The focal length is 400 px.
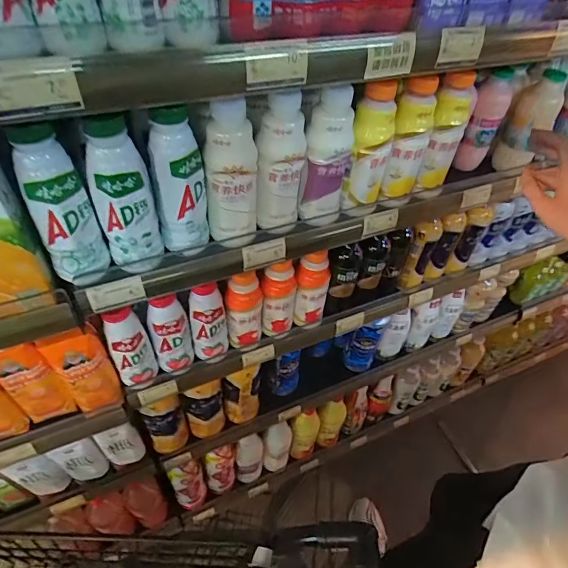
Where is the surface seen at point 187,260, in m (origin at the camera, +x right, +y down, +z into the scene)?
(-0.130, -0.032, 0.539)

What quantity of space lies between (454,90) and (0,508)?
3.763ft

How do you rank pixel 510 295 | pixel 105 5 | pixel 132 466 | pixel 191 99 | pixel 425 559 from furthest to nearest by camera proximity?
pixel 510 295 → pixel 132 466 → pixel 425 559 → pixel 191 99 → pixel 105 5

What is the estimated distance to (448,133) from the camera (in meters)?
0.59

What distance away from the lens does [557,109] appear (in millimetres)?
656

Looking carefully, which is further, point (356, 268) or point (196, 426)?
point (196, 426)

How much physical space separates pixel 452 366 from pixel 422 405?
19.3cm

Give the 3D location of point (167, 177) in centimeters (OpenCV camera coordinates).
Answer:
(-13.5, -12.3, 46.2)

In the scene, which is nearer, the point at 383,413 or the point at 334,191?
the point at 334,191

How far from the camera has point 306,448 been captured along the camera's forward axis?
4.089 feet

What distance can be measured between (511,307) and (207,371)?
1.03 meters

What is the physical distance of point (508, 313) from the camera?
129.5 centimetres

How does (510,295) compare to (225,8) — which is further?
(510,295)

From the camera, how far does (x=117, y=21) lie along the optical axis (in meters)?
0.33

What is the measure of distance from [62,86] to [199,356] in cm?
49.9

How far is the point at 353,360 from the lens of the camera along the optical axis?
1.11 metres

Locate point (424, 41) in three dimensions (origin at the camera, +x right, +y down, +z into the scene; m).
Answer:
(0.152, -0.263, 0.433)

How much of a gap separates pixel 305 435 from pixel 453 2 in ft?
3.60

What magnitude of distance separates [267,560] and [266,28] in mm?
565

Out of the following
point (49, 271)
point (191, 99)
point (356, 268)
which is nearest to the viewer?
point (191, 99)

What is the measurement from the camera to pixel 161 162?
1.484ft

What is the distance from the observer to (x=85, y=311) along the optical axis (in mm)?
507

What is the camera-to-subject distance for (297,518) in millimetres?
1337
